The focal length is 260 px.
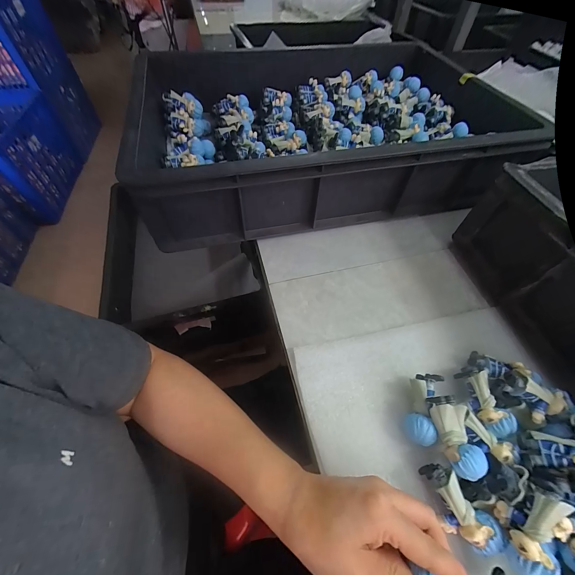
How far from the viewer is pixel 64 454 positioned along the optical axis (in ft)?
0.548

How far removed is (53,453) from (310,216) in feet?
1.160

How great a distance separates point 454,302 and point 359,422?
0.665 ft

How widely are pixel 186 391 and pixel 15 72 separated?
2.187 m

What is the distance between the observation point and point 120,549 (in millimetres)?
192

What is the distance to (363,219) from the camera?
1.379ft

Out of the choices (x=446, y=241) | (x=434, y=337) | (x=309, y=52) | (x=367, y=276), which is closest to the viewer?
(x=434, y=337)

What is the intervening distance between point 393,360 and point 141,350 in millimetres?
263

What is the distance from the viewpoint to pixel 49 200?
1.518 metres

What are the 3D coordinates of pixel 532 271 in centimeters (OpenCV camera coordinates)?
(27.2, -1.7, 29.2)

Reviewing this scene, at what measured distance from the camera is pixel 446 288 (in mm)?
356

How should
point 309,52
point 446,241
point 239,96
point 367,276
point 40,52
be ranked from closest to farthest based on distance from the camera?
point 367,276 → point 446,241 → point 239,96 → point 309,52 → point 40,52

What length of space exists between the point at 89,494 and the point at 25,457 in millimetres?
52

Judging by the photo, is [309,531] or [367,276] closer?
[309,531]

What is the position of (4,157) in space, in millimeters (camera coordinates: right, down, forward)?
(-1333, -613, 1240)

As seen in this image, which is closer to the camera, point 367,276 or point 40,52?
point 367,276

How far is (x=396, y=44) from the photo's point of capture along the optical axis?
600mm

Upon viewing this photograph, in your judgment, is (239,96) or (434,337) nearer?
(434,337)

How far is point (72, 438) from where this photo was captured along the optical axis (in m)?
0.176

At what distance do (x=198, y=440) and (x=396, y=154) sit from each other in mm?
378

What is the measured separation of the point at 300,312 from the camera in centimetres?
32.8

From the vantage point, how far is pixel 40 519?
0.495ft

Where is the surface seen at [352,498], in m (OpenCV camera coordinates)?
(0.044, 0.144, 0.180)
